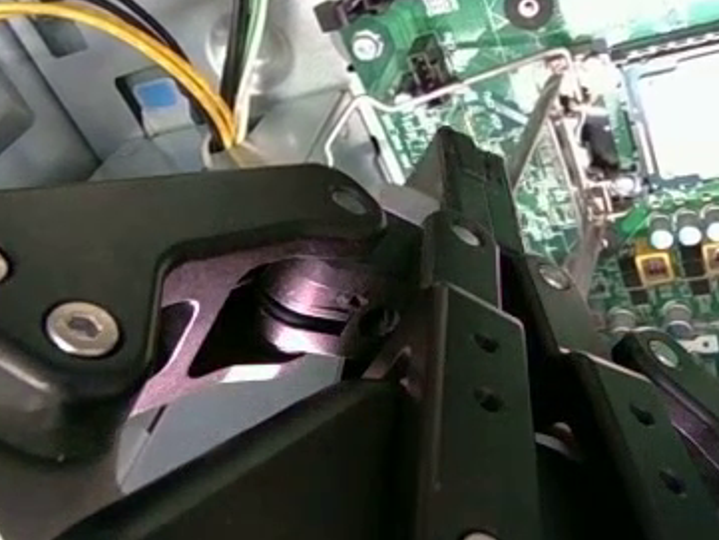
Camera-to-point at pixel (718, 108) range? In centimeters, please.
About 18.5 cm
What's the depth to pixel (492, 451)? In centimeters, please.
About 7.7 cm
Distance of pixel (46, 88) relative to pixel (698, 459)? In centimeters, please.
About 22.8 cm
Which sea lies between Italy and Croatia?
The Adriatic Sea lies between Italy and Croatia.
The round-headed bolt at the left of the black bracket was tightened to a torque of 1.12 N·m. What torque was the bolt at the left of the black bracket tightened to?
It was tightened to 1.12 N·m.
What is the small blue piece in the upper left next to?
Yellow and black wires
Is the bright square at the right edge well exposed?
No, it is overexposed and looks almost plain white.
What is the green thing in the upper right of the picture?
It is a circuit board covered in electronic components.
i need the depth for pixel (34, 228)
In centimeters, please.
About 8.3 cm
